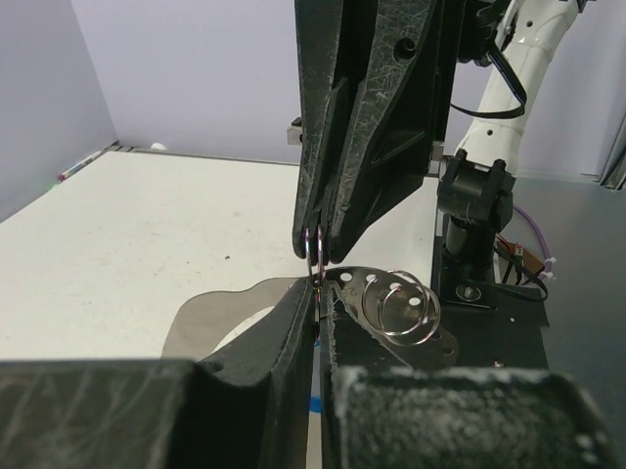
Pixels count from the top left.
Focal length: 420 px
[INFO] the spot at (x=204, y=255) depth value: 62.3 centimetres
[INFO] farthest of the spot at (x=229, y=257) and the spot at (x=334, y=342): the spot at (x=229, y=257)
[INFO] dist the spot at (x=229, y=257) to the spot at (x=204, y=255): 3.7 centimetres
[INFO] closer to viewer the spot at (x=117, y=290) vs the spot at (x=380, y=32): the spot at (x=380, y=32)
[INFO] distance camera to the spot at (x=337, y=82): 16.2 centimetres
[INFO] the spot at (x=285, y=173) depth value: 82.0 centimetres
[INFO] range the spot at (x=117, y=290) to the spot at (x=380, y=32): 52.5 centimetres
